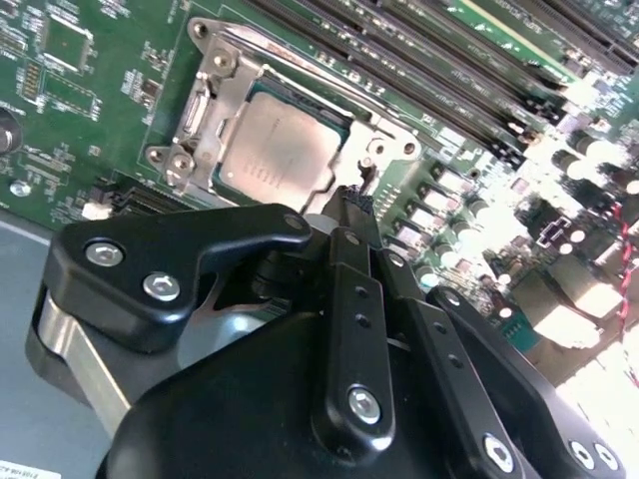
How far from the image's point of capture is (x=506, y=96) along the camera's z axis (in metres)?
0.152

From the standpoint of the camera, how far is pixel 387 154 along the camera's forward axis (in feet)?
0.540

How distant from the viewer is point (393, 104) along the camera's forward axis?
0.158 metres

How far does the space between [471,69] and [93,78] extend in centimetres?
14.9

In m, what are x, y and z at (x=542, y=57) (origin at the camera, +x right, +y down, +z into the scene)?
(0.070, -0.057, 0.123)

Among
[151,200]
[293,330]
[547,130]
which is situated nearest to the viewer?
[293,330]

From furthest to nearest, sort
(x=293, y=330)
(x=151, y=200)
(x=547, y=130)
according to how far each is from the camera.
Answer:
(x=151, y=200) > (x=547, y=130) > (x=293, y=330)

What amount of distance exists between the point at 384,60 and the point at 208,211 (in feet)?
0.307

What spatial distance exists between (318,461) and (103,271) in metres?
0.048

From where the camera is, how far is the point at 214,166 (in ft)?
0.545

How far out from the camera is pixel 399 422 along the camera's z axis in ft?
0.237

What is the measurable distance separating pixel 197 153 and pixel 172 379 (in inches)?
4.69

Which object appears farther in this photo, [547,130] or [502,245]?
[502,245]

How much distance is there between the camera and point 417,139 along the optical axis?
16.5 centimetres

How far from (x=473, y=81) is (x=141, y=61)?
129 millimetres

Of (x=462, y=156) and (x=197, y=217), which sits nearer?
(x=197, y=217)

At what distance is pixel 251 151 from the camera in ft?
0.530

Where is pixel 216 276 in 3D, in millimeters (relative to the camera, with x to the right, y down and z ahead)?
(-26, 10, 99)

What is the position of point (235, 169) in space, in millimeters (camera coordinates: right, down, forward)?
(-35, -29, 166)

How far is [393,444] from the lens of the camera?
0.221 feet

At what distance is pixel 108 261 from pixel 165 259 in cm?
1.1

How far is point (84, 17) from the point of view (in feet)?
0.481

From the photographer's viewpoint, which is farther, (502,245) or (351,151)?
(502,245)
